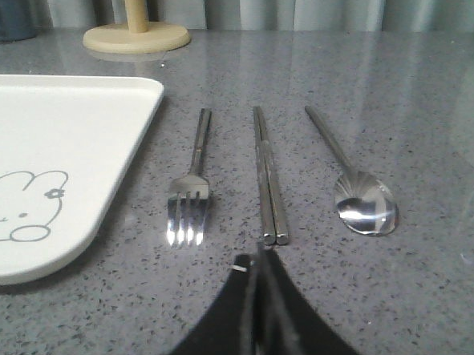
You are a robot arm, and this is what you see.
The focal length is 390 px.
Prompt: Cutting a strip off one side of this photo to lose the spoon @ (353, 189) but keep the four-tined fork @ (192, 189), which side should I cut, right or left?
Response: right

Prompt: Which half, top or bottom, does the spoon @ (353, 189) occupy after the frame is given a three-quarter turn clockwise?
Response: top

